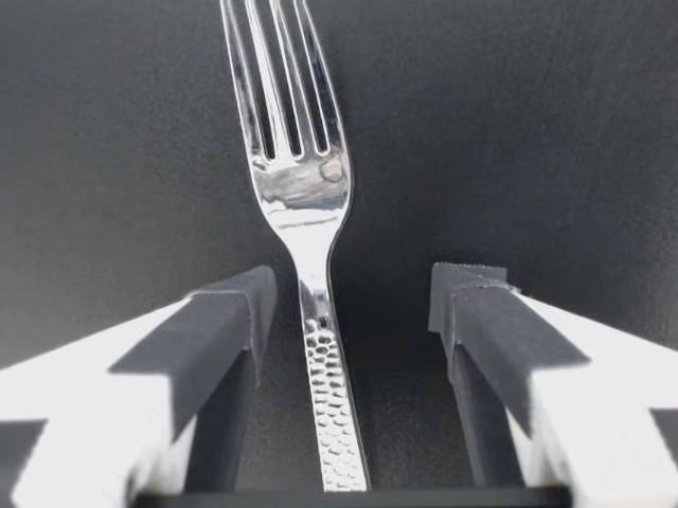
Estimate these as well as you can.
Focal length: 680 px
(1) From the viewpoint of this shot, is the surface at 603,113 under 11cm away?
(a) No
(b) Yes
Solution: a
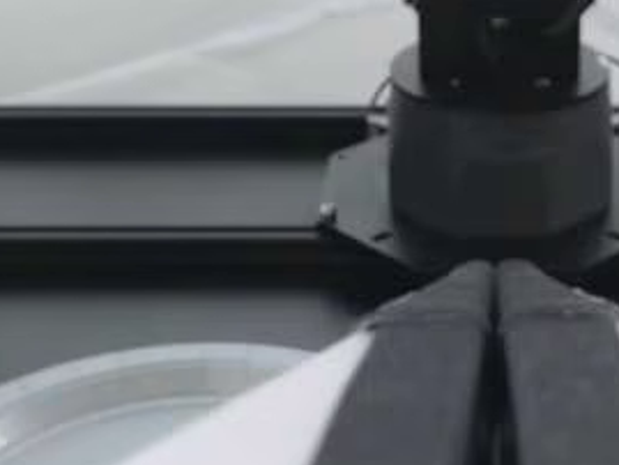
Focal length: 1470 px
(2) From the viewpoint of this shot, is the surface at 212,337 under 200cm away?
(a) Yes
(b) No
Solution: a
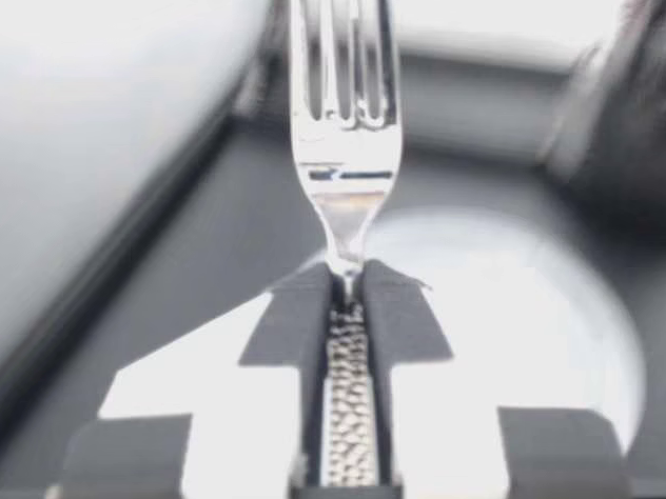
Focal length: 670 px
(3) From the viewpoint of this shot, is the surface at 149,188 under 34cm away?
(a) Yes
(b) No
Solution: b
